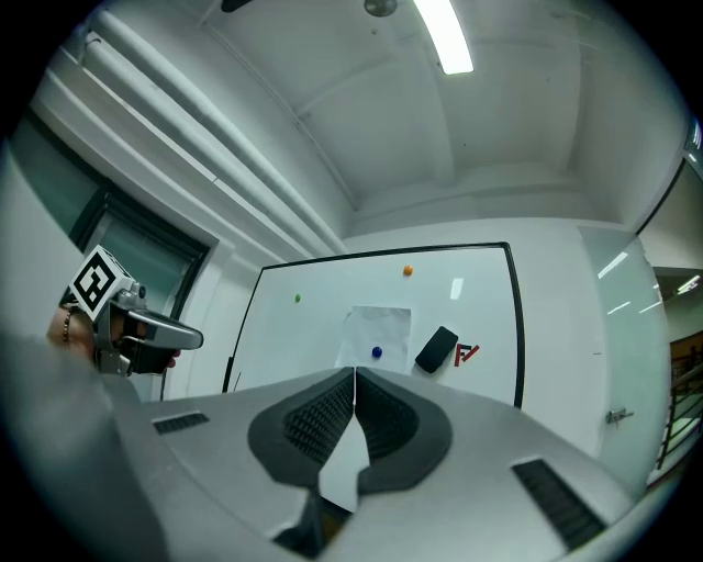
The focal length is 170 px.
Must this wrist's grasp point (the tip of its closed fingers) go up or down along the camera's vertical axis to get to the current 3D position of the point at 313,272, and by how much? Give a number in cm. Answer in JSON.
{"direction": "up", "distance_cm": 9.6}

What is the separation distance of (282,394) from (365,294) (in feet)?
1.620

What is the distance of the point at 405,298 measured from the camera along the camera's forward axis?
0.484 meters

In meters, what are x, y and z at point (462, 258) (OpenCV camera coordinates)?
(0.329, -0.073, 0.449)

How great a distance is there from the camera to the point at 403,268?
1.735 ft

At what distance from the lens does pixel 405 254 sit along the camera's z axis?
0.547m

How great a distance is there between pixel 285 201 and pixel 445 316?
0.904 m

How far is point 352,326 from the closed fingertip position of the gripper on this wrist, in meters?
0.427

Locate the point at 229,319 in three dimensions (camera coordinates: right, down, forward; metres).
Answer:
(-0.788, 0.237, 0.889)

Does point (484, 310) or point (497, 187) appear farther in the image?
point (497, 187)

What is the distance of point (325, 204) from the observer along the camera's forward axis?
68.15 inches

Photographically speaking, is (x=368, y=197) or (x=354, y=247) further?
(x=368, y=197)

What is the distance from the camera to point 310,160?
58.82 inches

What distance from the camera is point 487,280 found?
0.390 metres

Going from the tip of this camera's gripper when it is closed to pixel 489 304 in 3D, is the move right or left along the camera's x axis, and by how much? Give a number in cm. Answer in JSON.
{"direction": "right", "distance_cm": 36.2}

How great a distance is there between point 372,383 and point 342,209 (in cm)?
215.2

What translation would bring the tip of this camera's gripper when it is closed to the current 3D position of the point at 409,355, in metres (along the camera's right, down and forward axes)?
(0.153, 0.141, 0.304)

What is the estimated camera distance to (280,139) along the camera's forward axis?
1.157 metres

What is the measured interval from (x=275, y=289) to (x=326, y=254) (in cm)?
56.1

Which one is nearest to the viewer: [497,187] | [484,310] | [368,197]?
[484,310]

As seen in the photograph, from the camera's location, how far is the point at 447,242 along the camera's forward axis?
4.218 feet

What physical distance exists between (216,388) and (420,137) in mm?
2710

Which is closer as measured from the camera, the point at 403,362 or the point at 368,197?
the point at 403,362

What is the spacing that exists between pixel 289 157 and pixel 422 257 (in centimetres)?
154.9

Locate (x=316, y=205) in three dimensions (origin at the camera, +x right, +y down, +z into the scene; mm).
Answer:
(-386, -796, 1610)

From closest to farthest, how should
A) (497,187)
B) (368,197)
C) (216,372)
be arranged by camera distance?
(216,372) < (497,187) < (368,197)

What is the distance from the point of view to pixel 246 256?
1037 mm
